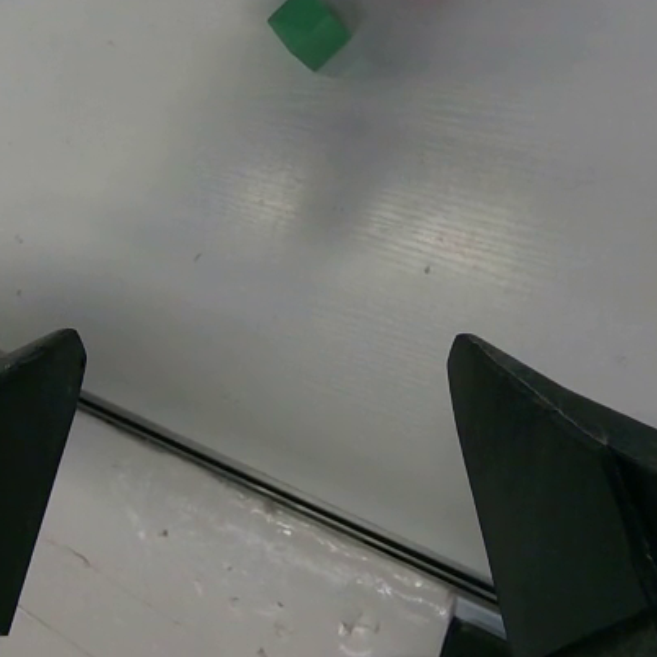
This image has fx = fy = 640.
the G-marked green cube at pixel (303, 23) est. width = 4 cm
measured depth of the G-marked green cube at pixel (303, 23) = 35 cm
